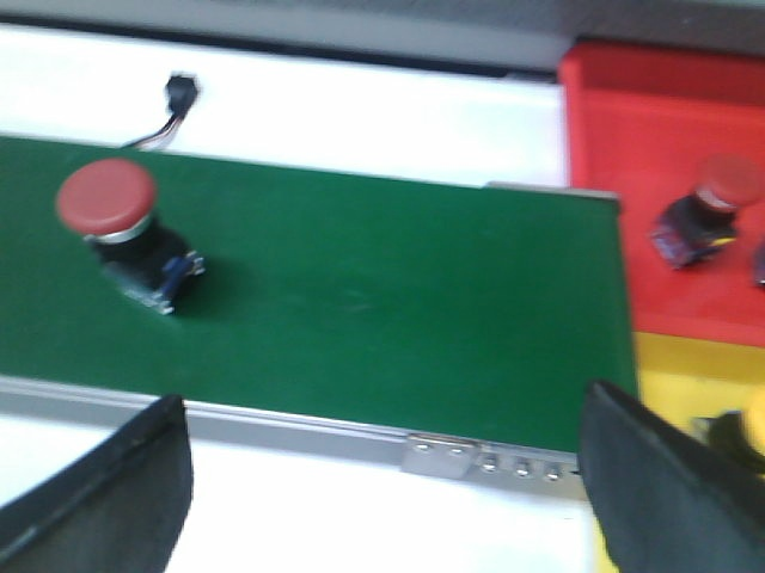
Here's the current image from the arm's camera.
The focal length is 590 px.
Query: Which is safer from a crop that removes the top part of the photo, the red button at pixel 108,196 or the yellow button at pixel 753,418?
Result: the yellow button
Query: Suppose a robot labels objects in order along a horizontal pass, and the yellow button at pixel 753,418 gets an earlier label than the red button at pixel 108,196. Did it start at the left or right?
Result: right
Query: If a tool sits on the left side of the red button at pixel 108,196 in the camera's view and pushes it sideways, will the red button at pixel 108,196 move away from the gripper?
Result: no
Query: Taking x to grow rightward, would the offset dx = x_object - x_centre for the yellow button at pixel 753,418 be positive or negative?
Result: positive
